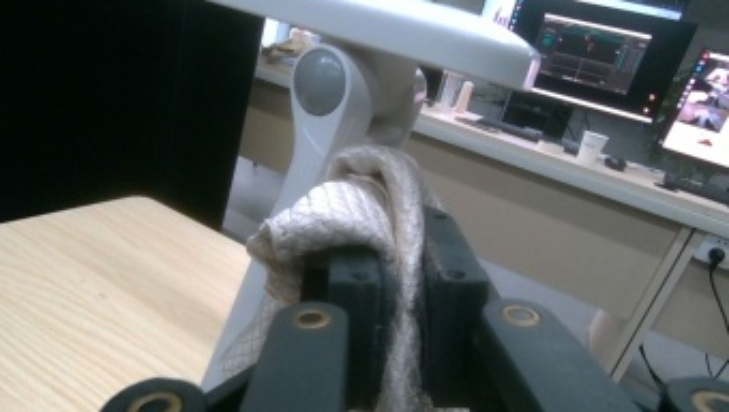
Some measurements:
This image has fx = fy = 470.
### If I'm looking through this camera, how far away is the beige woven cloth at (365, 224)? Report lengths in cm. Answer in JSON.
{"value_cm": 8.4}

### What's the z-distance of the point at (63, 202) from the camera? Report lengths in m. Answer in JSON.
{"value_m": 1.094}

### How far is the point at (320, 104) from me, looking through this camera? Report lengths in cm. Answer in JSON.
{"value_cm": 10.3}

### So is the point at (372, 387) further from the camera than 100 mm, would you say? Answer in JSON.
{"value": false}

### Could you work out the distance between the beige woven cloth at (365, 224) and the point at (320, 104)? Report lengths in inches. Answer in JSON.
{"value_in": 1.3}

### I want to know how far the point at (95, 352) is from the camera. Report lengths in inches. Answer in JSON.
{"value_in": 15.3}

